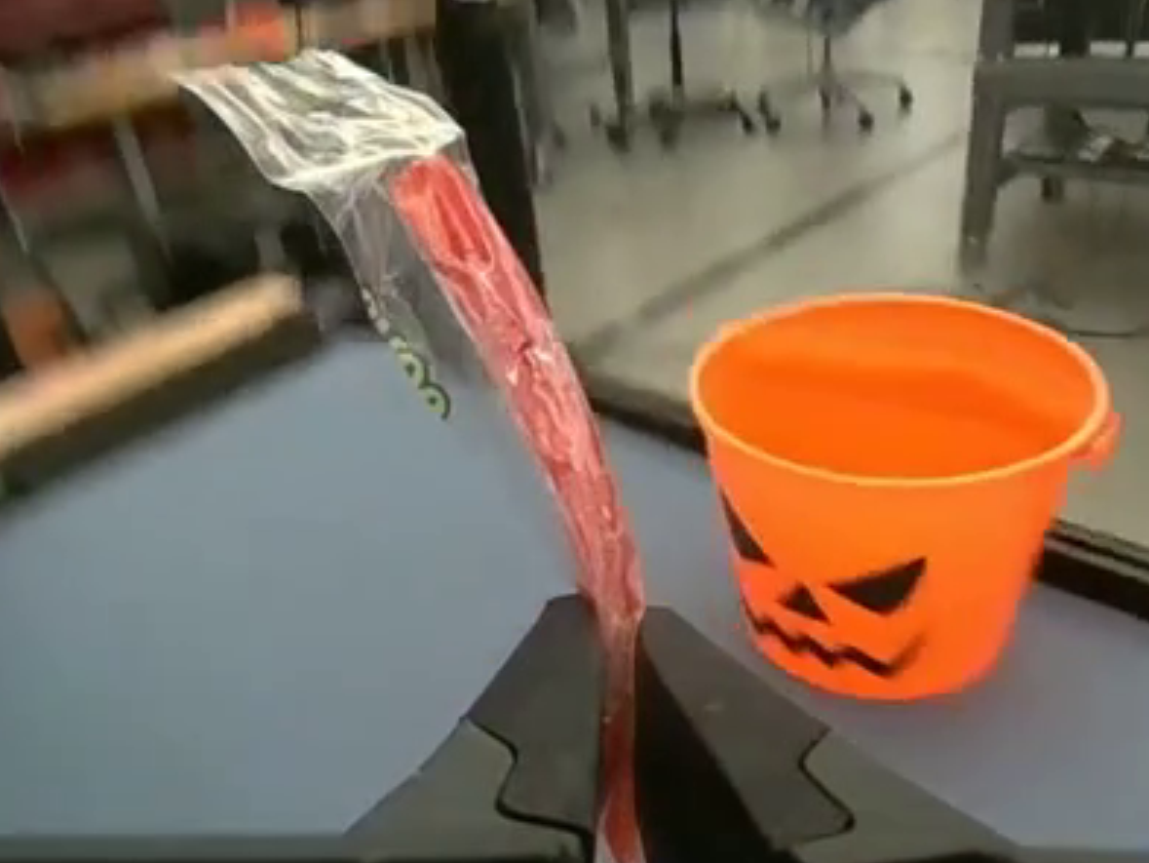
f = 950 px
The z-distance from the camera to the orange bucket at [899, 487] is 0.305 m.
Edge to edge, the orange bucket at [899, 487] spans 0.139 m.
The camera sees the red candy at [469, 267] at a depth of 0.111 m.
